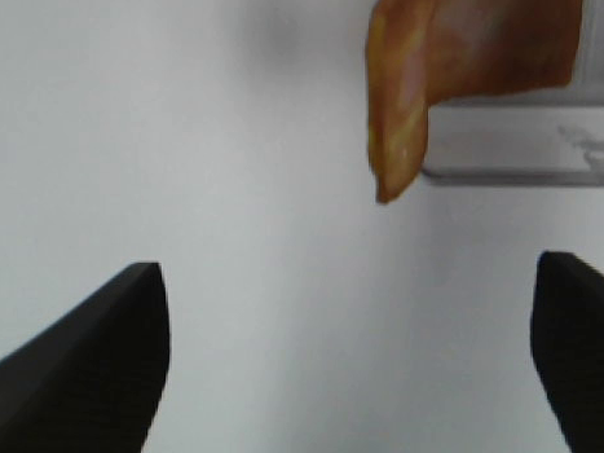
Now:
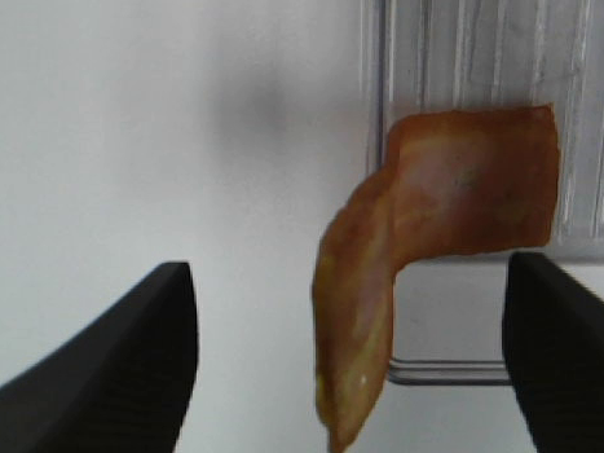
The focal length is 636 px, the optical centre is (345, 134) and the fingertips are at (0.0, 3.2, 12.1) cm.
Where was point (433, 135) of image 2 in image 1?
out of view
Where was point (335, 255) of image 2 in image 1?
[386, 17]
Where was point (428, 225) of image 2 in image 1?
[458, 66]
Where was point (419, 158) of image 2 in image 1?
out of view
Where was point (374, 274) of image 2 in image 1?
[415, 64]
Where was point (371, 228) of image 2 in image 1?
[414, 19]
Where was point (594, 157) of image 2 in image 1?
out of view
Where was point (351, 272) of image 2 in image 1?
[397, 48]
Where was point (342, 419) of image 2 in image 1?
[388, 173]
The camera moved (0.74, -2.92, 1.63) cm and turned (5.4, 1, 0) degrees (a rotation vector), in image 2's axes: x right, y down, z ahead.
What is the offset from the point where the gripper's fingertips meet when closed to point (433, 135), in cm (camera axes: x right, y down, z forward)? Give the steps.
In image 1: out of view, so can't triangulate
Depth ~ 18.1 cm
Right of the camera = (x - centre x) * depth / focal length = (433 - 345) * 18.1 / 636 = 2.5 cm
Down from the camera = (y - centre y) * depth / focal length = (135 - 134) * 18.1 / 636 = 0.0 cm
Offset = (right, down, depth) - fingertips = (2.5, 0.0, 18.1) - (0.0, 3.2, 12.1) = (2.5, -3.2, 6.0) cm
Between the fingers? no
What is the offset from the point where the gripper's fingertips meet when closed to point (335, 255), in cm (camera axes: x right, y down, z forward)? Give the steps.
In image 1: (386, 17)
Lens distortion: small
With the camera's turn undone = (386, 17) rotated by (-5.4, -1, 0) degrees = (374, 78)
Shift in y = 78 - 255 = -177 px
Pixels from centre = 78 - 134 = -56 px
Depth = (focal length * move down - pixels from centre * move ahead) / shift = (636 * (-2.92) - (-56) * 1.63) / (-177) = (-1857.12 - (-91.28)) / (-177) = -1765.84 / (-177) = 10.0 cm
Right of the camera = (x - centre x) * depth / focal length = (335 - 345) * 10.0 / 636 = -0.2 cm
Down from the camera = (y - centre y) * depth / focal length = (255 - 134) * 10.0 / 636 = 1.9 cm
Offset = (right, down, depth) - fingertips = (-0.2, 1.9, 10.0) - (0.0, 3.2, 12.1) = (-0.2, -1.3, -2.1) cm
Between the fingers? no
